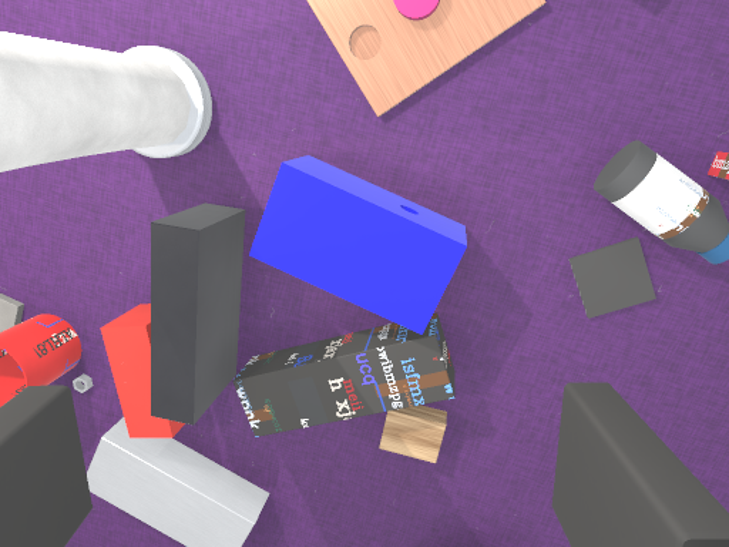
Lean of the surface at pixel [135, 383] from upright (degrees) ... 90
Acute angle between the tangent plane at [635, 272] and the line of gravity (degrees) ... 90
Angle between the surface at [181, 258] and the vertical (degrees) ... 90
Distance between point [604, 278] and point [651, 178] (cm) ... 9.5
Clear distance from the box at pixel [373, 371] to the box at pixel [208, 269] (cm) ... 1.6
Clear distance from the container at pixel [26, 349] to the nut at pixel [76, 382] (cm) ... 1.1
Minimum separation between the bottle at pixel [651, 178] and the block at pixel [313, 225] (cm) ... 10.0
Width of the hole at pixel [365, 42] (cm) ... 2.5
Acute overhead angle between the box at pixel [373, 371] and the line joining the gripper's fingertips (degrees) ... 17
